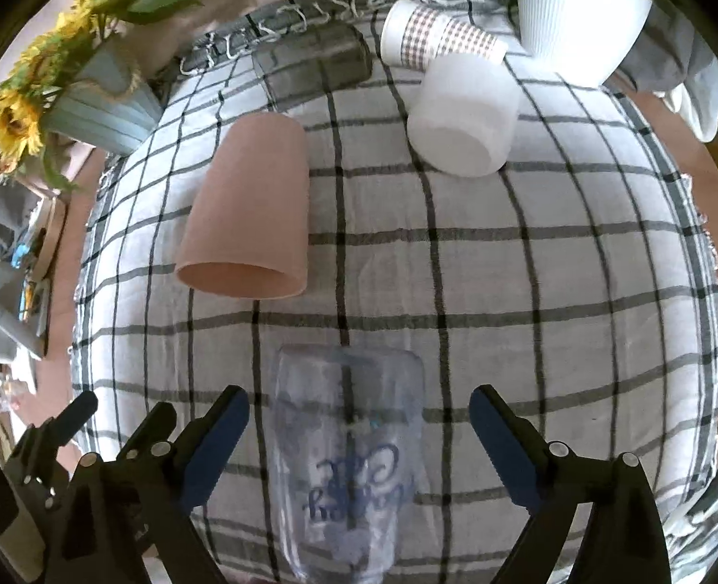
1. How far into the scene is the checked cloth at (518, 284), counting from the camera?
(1) 15.5 cm
(2) 24.3 cm
(3) 38.0 cm
(1)
2. Give me the depth of the pink cup at (249, 208).
(1) 6.5 cm
(2) 49.9 cm
(3) 25.3 cm
(4) 12.8 cm
(4)
3. Which has the lower depth value, the spot at (187, 127) or the white cup at (462, 119)?
(1) the spot at (187, 127)
(2) the white cup at (462, 119)
(2)
4. whats closer to the camera the spot at (599, 323) or the spot at (162, 313)
(1) the spot at (599, 323)
(2) the spot at (162, 313)
(1)
5. Could you work out the distance between the white cup at (462, 119) and the checked cloth at (518, 284)?
(1) 22.4 cm
(2) 9.9 cm
(3) 6.6 cm
(4) 14.9 cm
(2)
6. Is the spot at (426, 237) less than 7.2 cm from the camera?
(1) Yes
(2) No
(2)
7. What is the depth value of the spot at (161, 148)?
(1) 26.2 cm
(2) 103.9 cm
(3) 52.2 cm
(4) 206.8 cm
(1)
